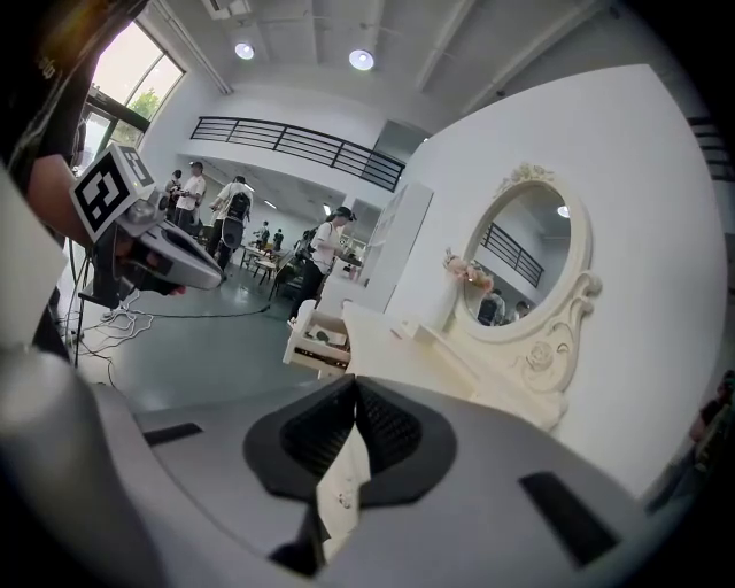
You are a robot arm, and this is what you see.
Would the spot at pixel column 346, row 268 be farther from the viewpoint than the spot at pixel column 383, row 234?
Yes

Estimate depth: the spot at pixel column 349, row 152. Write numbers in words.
Eleven feet

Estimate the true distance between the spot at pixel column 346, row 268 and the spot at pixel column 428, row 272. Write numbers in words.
Seven feet

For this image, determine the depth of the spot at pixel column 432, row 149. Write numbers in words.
Six feet

